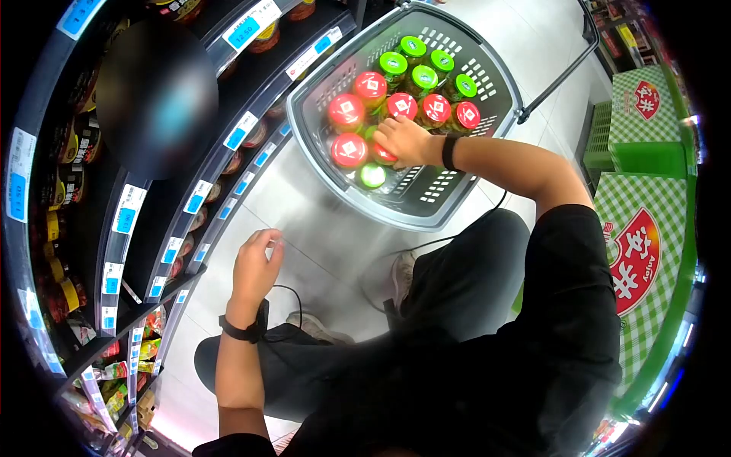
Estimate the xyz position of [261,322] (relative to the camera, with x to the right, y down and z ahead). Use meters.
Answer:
(-0.171, 0.186, 0.354)

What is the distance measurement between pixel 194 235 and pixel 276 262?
1.449 feet

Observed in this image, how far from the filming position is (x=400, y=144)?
1.411 feet

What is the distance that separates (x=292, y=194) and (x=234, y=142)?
1.187 feet

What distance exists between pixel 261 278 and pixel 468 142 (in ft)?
1.28

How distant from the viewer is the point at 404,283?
2.497 feet

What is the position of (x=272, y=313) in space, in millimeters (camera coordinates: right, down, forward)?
(-327, 367, 784)

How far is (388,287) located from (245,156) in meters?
0.64

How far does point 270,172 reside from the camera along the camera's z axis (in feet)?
2.49

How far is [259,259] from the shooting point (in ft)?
1.11

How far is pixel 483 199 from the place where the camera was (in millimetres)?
842

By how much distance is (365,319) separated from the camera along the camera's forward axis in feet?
2.74

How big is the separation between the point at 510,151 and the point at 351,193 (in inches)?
10.28

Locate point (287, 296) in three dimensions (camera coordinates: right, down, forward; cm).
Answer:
(-25.7, 28.5, 77.5)

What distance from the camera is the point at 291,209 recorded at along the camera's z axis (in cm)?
75.3

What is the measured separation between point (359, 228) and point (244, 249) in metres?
0.50

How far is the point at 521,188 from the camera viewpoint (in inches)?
10.10

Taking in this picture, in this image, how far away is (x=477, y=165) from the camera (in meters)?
0.32
